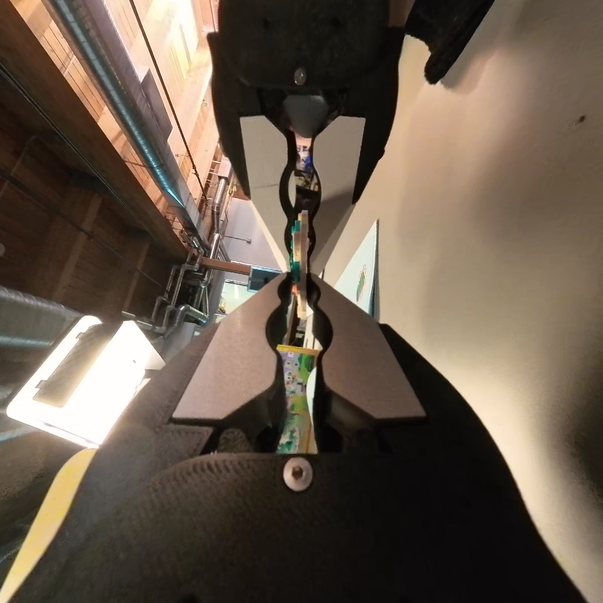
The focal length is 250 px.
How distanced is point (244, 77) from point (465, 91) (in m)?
0.128

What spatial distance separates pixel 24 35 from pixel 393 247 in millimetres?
3109

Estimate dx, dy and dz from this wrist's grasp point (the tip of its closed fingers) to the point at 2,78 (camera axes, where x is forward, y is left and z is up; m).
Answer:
(1.785, 2.286, 1.689)

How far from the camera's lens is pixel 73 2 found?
70.15 inches

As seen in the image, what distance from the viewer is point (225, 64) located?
119 millimetres

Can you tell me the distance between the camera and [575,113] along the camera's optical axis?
0.084 metres

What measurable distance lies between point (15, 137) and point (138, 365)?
3.154 metres

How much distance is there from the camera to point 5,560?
70.57 inches

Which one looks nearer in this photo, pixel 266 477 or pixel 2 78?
pixel 266 477

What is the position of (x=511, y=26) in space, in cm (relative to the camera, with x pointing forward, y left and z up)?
(12.1, -10.1, 13.2)

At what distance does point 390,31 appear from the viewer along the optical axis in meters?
0.109

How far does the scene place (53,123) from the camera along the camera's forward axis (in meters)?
2.259

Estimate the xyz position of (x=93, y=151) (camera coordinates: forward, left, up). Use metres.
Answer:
(2.556, 2.099, 1.515)

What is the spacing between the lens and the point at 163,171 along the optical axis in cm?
333.3

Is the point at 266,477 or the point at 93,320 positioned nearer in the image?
the point at 266,477

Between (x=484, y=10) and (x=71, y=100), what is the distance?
3.300 m

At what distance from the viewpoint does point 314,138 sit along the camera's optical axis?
137 millimetres

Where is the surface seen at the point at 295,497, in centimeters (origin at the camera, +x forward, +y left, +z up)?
(4.7, 0.1, -3.6)

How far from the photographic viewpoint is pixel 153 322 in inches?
175.93

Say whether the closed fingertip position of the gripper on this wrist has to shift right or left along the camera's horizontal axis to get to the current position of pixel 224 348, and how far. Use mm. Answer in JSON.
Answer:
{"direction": "left", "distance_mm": 26}

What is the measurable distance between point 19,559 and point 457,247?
25.04 inches

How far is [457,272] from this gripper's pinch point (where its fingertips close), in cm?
8.2

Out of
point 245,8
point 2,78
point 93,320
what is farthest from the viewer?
point 2,78

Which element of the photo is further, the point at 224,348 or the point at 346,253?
the point at 346,253

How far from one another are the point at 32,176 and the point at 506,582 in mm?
3865

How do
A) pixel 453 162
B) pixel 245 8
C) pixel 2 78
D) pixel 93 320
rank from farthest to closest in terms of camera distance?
1. pixel 2 78
2. pixel 93 320
3. pixel 453 162
4. pixel 245 8

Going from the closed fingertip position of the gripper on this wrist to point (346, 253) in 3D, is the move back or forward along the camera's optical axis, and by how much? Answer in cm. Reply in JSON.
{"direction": "forward", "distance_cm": 22.3}
